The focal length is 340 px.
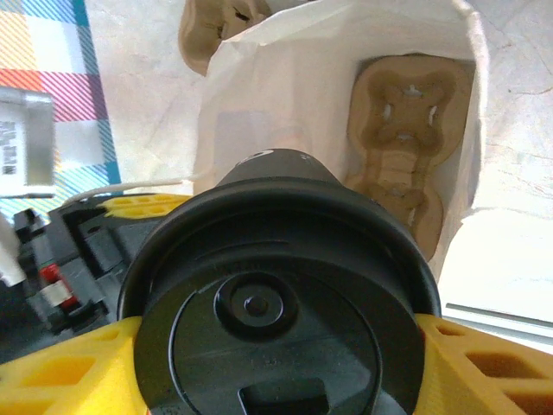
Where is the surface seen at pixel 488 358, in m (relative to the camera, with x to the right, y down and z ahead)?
(0.044, 0.031, 0.069)

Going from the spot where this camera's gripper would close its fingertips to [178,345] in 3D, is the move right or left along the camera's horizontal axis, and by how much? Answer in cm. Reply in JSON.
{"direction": "left", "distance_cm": 2.4}

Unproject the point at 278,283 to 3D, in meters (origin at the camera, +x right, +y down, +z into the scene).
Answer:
(0.001, 0.016, 0.075)

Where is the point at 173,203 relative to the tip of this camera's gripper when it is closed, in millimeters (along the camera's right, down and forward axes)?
(-60, -38, 107)

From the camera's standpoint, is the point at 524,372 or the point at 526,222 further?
the point at 526,222

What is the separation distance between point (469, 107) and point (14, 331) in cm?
36.9

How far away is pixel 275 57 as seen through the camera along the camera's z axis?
22.0 centimetres

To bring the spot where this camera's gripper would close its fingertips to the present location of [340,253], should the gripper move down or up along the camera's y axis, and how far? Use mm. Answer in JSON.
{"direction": "up", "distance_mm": 25}

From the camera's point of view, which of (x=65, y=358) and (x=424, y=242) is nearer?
(x=65, y=358)

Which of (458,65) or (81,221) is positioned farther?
(458,65)

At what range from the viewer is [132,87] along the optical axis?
0.585m

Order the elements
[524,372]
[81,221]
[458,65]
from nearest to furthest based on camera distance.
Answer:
[524,372] → [81,221] → [458,65]

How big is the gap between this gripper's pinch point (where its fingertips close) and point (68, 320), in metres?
0.093

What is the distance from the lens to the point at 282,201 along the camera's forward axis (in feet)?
0.258

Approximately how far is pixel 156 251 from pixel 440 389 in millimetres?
71

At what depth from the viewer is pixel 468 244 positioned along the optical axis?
377 millimetres

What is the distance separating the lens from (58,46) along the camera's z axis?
612 mm

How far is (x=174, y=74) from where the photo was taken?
52.8cm

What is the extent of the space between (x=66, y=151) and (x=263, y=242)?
2.272ft

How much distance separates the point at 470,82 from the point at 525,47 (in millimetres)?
62

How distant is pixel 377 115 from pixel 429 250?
0.149 meters

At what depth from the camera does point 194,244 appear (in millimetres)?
79

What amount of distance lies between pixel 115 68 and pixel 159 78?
0.111 m

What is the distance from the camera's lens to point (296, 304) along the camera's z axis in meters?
0.075

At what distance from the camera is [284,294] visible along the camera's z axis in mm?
75

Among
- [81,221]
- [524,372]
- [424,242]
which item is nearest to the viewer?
[524,372]

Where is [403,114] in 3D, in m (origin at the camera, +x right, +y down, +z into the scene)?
(0.136, -0.097, 0.349)
